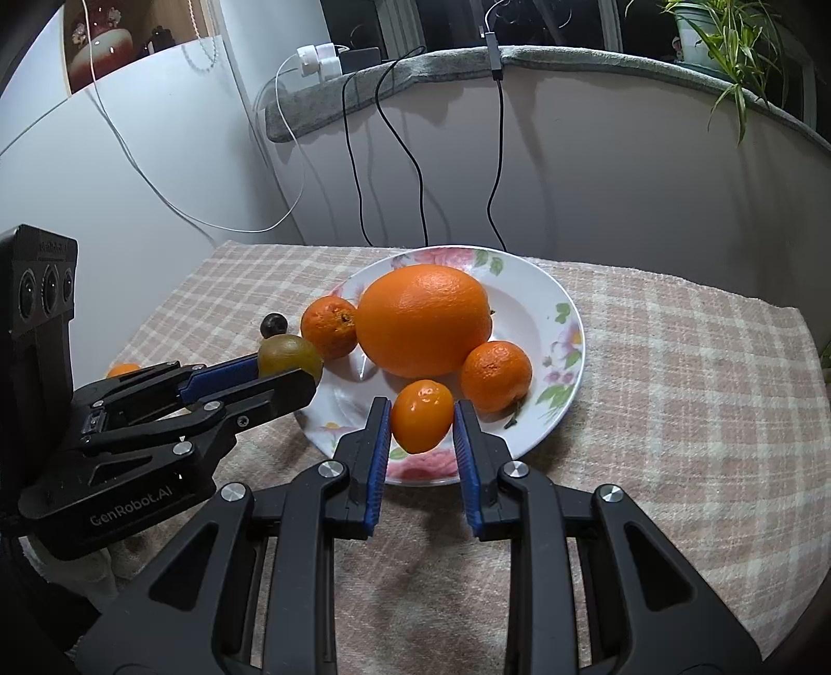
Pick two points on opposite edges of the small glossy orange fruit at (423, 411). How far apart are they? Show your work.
Physical size ≈ 2.8 cm
Edge pixels: (423, 379), (423, 453)
Size in pixels = 453 − 379 = 74 px
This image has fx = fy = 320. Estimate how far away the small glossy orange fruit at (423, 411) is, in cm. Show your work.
Depth = focal length × physical size / size in pixels = 320 × 2.8 / 74 = 12.1 cm
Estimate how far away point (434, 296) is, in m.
0.16
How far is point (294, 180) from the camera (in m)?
0.53
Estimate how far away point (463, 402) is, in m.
0.12
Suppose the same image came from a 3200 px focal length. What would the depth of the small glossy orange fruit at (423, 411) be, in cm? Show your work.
Depth = focal length × physical size / size in pixels = 3200 × 2.8 / 74 = 121.1 cm
